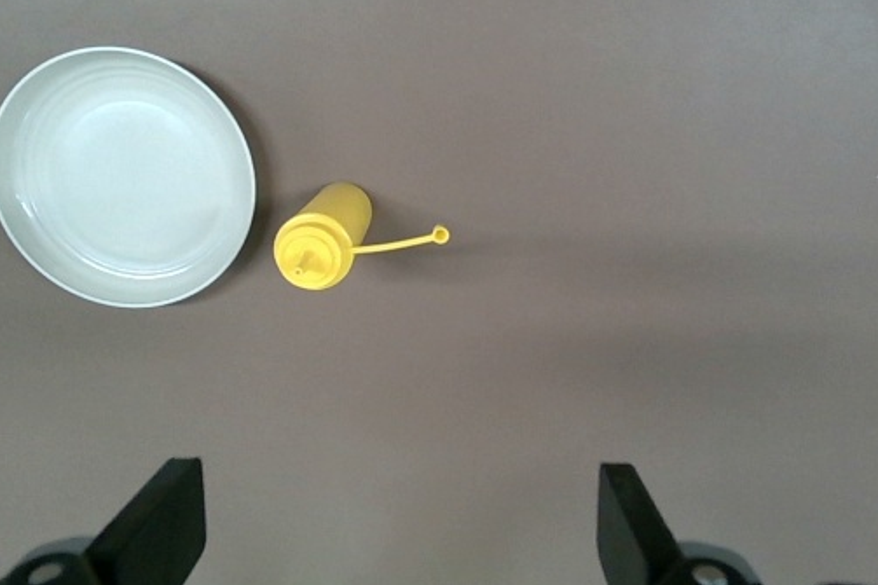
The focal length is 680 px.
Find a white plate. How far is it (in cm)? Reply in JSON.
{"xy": [123, 187], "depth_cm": 52.6}
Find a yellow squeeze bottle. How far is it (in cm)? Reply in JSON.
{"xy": [316, 247], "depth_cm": 39.2}
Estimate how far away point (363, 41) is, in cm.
51.3
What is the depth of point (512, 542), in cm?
61.7
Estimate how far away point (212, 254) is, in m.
0.530
